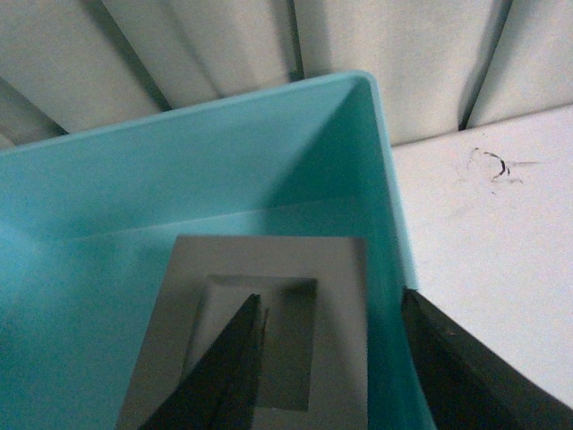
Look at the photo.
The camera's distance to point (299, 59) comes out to 202 mm.
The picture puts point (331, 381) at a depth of 129 mm.
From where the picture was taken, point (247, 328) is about 83 mm away.
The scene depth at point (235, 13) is 166 mm.
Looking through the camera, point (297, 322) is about 149 mm away.
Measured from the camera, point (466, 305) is 209 mm away.
